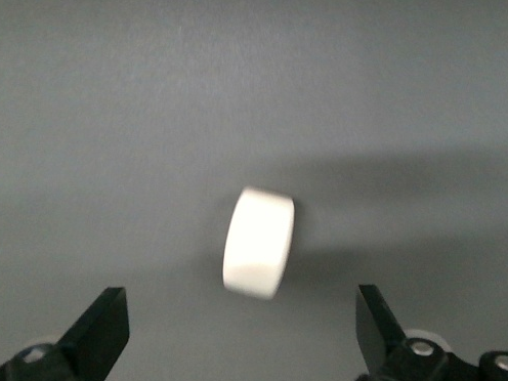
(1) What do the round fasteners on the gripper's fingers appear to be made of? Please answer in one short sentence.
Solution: They appear to be made of metal.
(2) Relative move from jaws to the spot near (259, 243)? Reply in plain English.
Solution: 0.01 m to the right, 0.01 m up and 0.06 m forward.
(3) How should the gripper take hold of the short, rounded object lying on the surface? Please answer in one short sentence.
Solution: It should close gently on opposite sides of the object so that it does not roll or slip.
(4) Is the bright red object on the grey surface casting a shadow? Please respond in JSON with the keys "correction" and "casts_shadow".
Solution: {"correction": "The object on the grey surface is white, not bright red.", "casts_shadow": true}
